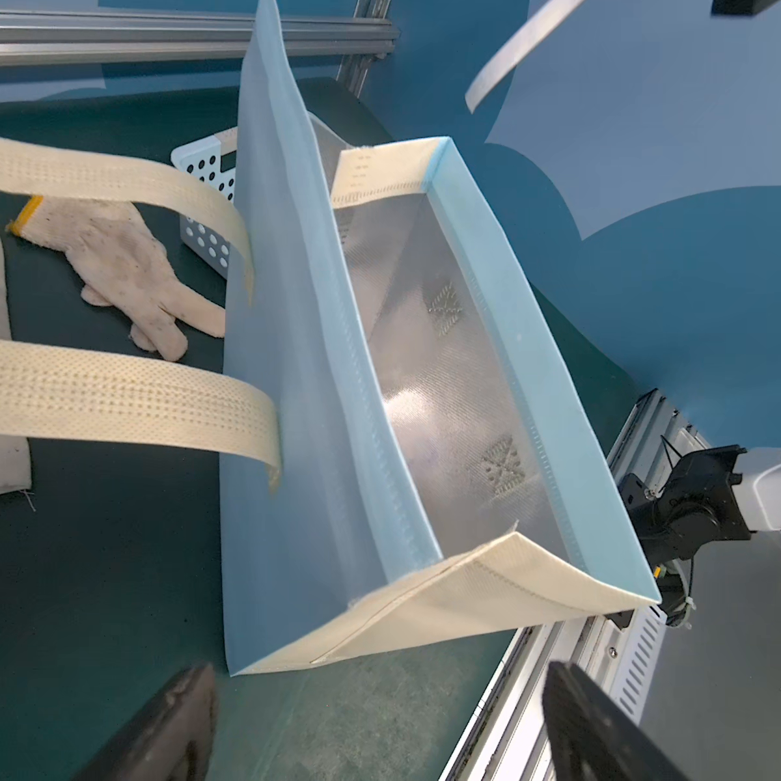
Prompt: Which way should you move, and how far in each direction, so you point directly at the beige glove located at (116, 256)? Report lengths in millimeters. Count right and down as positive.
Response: [-243, -36]

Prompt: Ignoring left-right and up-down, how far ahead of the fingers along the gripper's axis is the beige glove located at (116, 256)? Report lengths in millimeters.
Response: 356

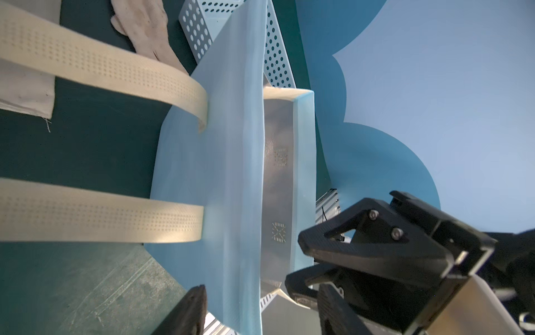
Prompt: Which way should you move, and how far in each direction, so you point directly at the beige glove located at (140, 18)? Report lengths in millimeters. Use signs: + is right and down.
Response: [-202, -173]

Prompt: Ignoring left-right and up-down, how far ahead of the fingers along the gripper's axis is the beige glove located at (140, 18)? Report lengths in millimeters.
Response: 324

